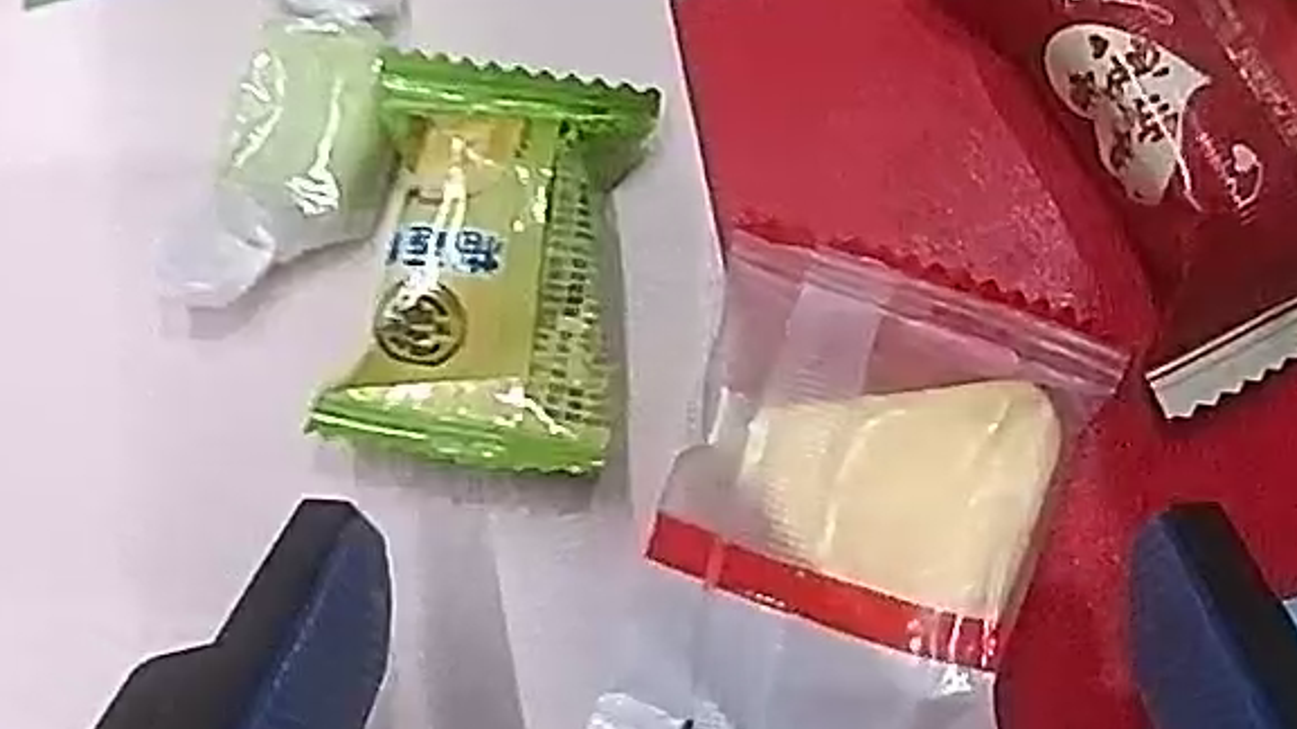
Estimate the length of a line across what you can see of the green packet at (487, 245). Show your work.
Actual size ~ 4.3 cm
Edges: (453, 463), (516, 68)
Apparent size = sqrt((516 - 453)**2 + (463 - 68)**2) = 400 px
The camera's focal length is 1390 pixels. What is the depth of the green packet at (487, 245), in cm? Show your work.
Depth = focal length * actual size / apparent size = 1390 * 4.3 / 400 = 14.9 cm
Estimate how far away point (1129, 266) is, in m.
0.154
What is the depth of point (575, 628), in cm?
14.2
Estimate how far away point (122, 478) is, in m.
0.148
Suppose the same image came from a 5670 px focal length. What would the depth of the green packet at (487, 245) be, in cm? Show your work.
Depth = focal length * actual size / apparent size = 5670 * 4.3 / 400 = 61.0 cm
